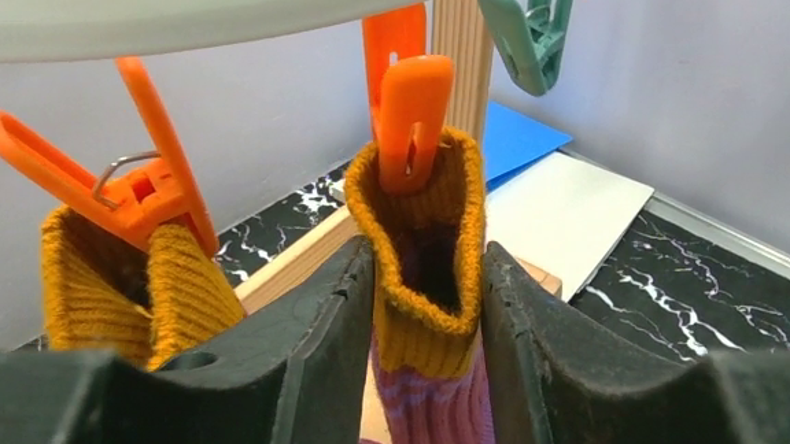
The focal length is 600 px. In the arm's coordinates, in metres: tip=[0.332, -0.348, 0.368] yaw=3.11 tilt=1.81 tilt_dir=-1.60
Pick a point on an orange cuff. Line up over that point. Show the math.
Orange cuff: pixel (419, 259)
Spot straight below the gripper: (424, 265)
Error right in the image ≈ -0.001 m
Error up in the image ≈ 0.003 m
Image right, in the arm's axes = (cos(yaw), sin(yaw)) = (cos(3.11), sin(3.11)) = (-1.000, 0.032)
Image up, in the arm's axes = (-sin(yaw), cos(yaw)) = (-0.032, -1.000)
Move = error right · image right + error up · image up = -0.001 · (-1.000, 0.032) + 0.003 · (-0.032, -1.000) = (0.001, -0.003) m
New position = tip + move = (0.332, -0.348) + (0.001, -0.003) = (0.333, -0.351) m
Length of the move = √(0.001² + (-0.003)²) = 0.003 m
Already lined up (within 0.02 m)? 0.003 < 0.02, so yes
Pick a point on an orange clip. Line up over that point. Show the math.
Orange clip: pixel (412, 121)
Spot straight below the gripper: (424, 265)
Error right in the image ≈ -0.001 m
Error up in the image ≈ 0.007 m
Image right, in the arm's axes = (cos(yaw), sin(yaw)) = (cos(3.11), sin(3.11)) = (-1.000, 0.032)
Image up, in the arm's axes = (-sin(yaw), cos(yaw)) = (-0.032, -1.000)
Move = error right · image right + error up · image up = -0.001 · (-1.000, 0.032) + 0.007 · (-0.032, -1.000) = (0.001, -0.007) m
New position = tip + move = (0.332, -0.348) + (0.001, -0.007) = (0.333, -0.355) m
Length of the move = √(0.001² + (-0.007)²) = 0.007 m
Already lined up (within 0.02 m)? 0.007 < 0.02, so yes
